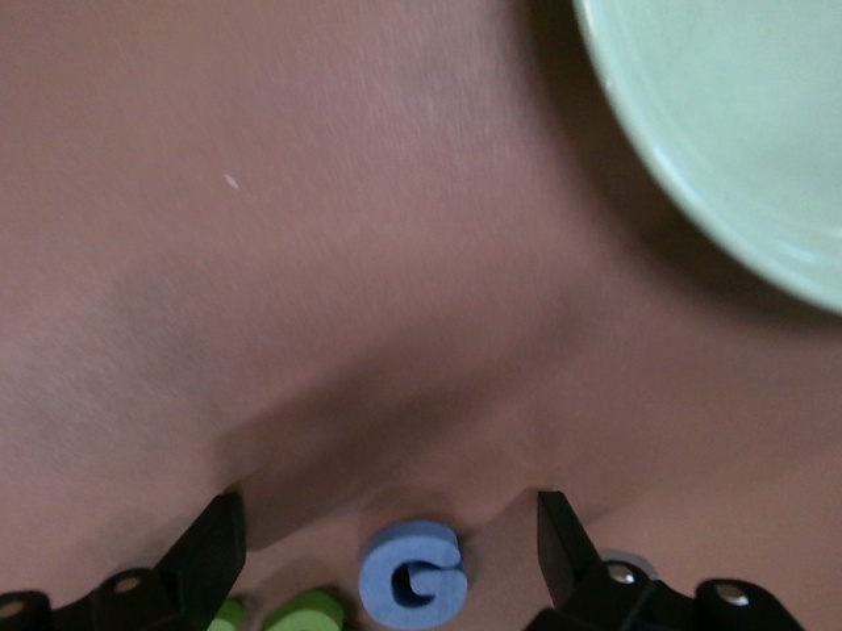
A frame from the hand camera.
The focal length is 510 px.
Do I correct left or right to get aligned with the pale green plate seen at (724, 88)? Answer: It's right for the pale green plate seen at (724, 88).
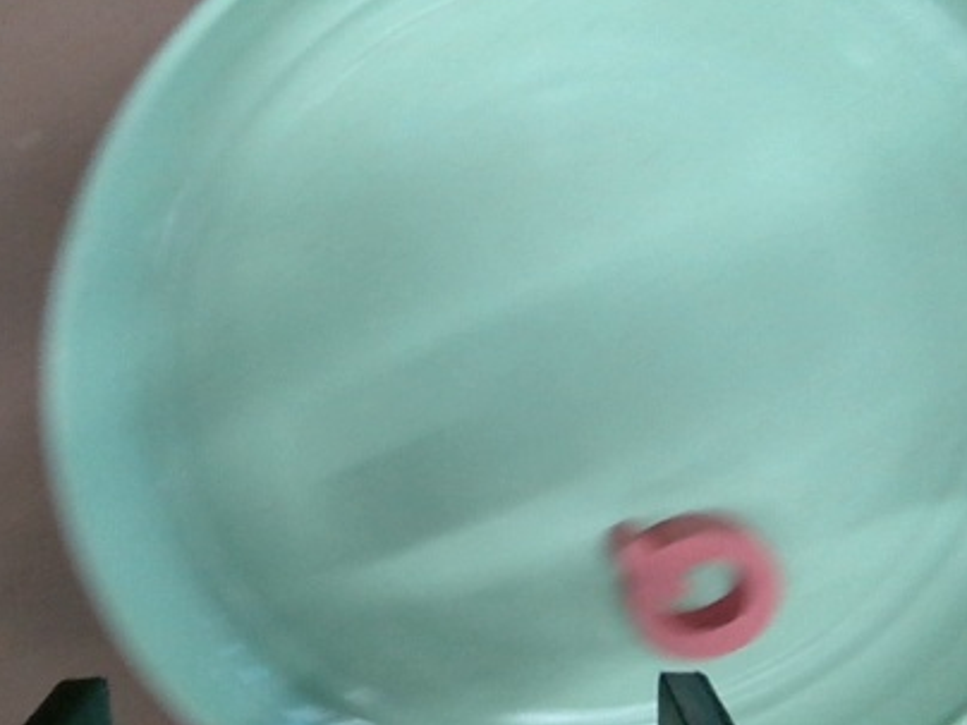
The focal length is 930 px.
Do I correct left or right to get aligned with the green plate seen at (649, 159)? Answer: It's right for the green plate seen at (649, 159).
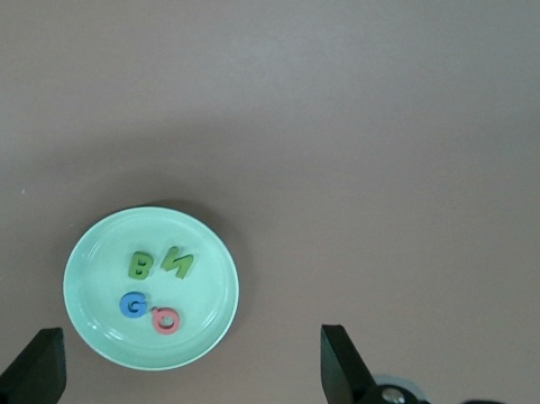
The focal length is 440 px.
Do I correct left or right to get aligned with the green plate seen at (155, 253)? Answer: It's left for the green plate seen at (155, 253).
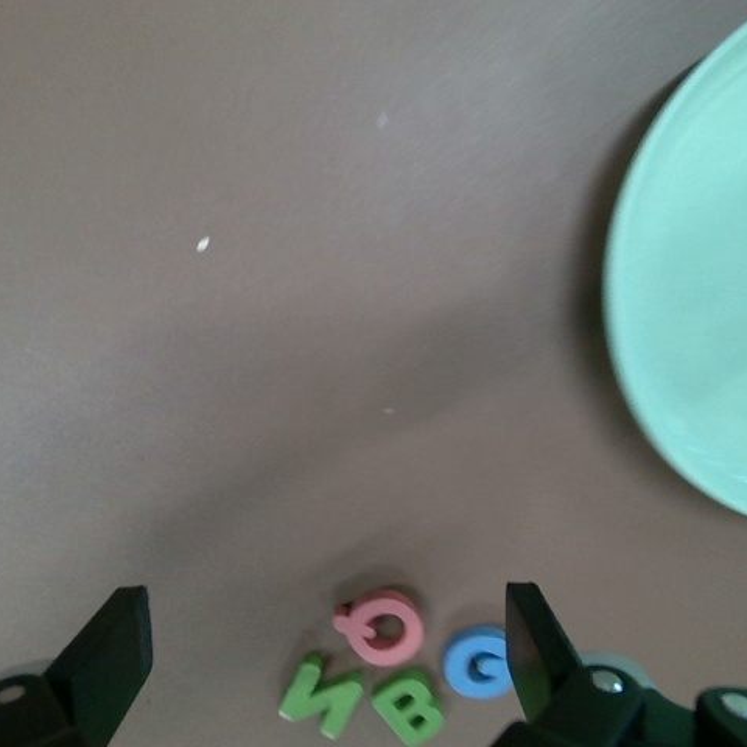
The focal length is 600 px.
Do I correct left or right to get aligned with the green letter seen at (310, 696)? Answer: It's left for the green letter seen at (310, 696).
